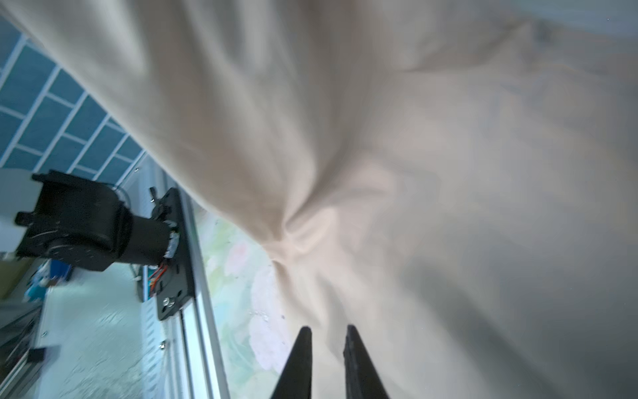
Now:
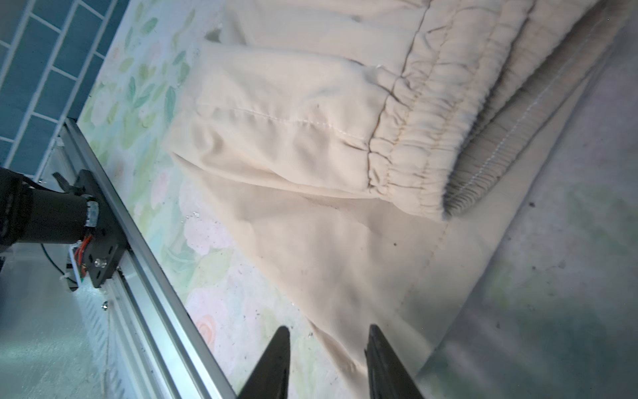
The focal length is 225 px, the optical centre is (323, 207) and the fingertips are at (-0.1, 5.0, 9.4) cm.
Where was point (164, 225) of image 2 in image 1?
[232, 302]
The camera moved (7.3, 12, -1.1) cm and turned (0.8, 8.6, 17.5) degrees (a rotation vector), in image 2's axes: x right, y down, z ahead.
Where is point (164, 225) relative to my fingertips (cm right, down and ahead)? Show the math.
Same point in image 1: (232, 302)
Lens distortion: small
Without the rotation = (232, 302) rotated by (-0.8, -8.6, -17.5) degrees = (227, 342)
Disparity in y = 342 - 225 = 117 px
Pixels from centre = 342 - 207 = 135 px
Depth = (focal length * move down - pixels from centre * move ahead) / disparity = (225 * 12 - 135 * (-1.1)) / 117 = (2700 - (-148.5)) / 117 = 2848.5 / 117 = 24.3 cm
Right of the camera = (x - centre x) * depth / focal length = (164 - 323) * 24.3 / 225 = -17.2 cm
Down from the camera = (y - centre y) * depth / focal length = (225 - 207) * 24.3 / 225 = 1.9 cm
Offset = (right, down, depth) - fingertips = (-17.2, 1.9, 24.3) - (-0.1, 5.0, 9.4) = (-17.1, -3.1, 14.9) cm
Would closing now pinch that exact spot? no
